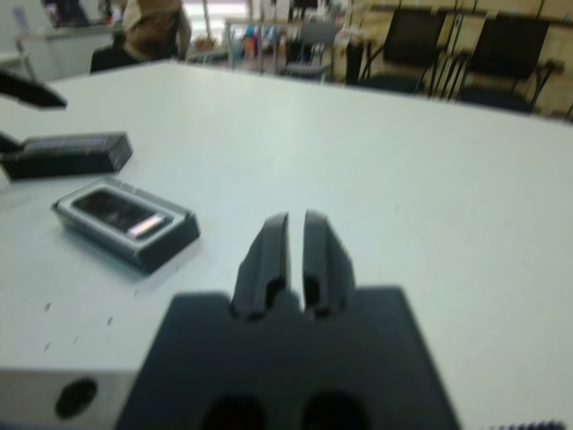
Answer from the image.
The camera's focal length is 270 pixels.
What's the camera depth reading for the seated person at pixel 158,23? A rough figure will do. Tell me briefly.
About 185 centimetres from the camera.
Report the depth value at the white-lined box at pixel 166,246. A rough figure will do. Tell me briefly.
Around 19 centimetres.
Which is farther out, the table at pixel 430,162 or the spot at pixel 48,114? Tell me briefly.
The spot at pixel 48,114 is further away.
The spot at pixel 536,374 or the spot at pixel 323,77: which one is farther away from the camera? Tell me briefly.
I think the spot at pixel 323,77.
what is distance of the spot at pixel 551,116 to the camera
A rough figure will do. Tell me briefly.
241 centimetres, roughly.
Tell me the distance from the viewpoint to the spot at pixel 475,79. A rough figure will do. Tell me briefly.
249 centimetres.
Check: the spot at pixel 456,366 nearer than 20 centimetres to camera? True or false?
true
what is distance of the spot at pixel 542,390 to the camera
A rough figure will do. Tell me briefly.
I'd estimate 13 centimetres.
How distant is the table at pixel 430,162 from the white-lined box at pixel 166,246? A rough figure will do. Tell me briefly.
approx 33 centimetres
